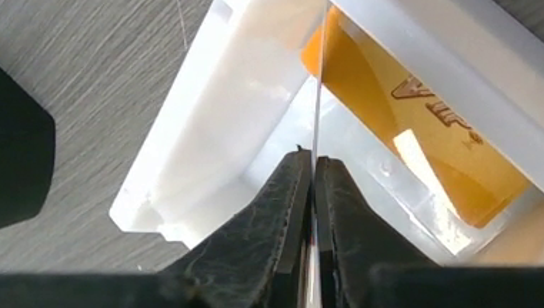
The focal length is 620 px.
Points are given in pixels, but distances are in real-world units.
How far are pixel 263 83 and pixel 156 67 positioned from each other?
10.7 cm

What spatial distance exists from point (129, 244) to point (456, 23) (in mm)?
275

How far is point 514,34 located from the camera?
7.28 inches

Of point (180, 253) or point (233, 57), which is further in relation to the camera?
point (180, 253)

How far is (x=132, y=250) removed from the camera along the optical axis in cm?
38.7

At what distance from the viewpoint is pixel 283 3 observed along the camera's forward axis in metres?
0.179

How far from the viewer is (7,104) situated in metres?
0.385

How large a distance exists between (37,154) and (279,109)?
0.198 metres

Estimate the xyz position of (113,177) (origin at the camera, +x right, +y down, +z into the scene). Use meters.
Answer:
(-0.092, 0.013, 0.373)

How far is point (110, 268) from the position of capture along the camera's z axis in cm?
40.9

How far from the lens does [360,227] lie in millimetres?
96

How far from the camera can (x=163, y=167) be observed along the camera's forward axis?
21.3 centimetres

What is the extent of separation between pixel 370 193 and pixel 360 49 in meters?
0.076

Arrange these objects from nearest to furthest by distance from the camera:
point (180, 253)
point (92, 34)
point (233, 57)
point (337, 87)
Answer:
1. point (233, 57)
2. point (337, 87)
3. point (92, 34)
4. point (180, 253)

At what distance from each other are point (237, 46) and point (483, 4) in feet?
0.261

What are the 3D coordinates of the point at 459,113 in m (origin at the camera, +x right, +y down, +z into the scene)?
(0.043, -0.009, 0.138)

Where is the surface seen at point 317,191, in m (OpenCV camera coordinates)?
(0.009, 0.007, 0.117)

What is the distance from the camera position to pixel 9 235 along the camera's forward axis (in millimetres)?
479

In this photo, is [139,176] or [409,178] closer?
[139,176]

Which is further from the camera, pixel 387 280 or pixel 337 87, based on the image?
pixel 337 87

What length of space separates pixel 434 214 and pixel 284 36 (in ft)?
0.309

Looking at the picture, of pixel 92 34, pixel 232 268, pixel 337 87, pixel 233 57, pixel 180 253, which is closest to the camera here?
pixel 232 268

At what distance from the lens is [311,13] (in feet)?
0.657
